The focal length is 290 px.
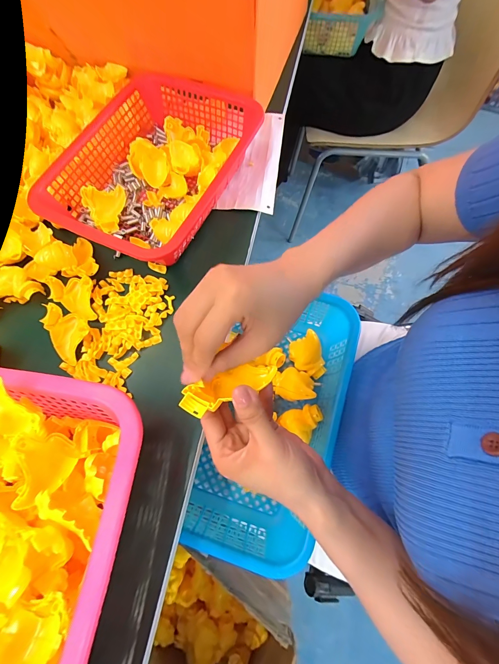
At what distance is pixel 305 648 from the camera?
82.4cm

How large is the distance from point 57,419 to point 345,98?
957 mm

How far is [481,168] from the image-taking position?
0.811ft

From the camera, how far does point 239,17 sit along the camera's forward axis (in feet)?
1.202

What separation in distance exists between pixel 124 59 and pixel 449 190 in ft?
1.705

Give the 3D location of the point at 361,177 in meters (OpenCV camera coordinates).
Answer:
(0.534, -0.734, 1.394)

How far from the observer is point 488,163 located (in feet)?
0.794

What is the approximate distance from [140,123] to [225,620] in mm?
1047

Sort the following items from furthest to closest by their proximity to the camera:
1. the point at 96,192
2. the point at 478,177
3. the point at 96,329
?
the point at 96,192 → the point at 96,329 → the point at 478,177

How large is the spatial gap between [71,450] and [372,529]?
27.9 centimetres

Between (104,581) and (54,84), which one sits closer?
(104,581)

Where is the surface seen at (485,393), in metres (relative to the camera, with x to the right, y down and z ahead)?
(0.140, 0.037, 0.173)

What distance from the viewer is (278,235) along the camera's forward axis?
1341 millimetres

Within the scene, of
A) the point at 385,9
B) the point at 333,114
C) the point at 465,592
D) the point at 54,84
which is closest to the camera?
the point at 465,592

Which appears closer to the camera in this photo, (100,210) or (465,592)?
(465,592)

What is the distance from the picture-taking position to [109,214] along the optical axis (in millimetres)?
418

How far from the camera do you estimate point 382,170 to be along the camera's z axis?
1.304 meters

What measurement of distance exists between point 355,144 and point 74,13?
2.434 feet

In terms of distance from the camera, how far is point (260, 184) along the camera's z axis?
0.447m

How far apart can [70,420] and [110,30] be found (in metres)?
0.533

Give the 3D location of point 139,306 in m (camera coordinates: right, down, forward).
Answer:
(-0.140, -0.033, 0.372)

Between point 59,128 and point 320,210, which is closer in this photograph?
point 59,128

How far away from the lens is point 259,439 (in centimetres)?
21.9
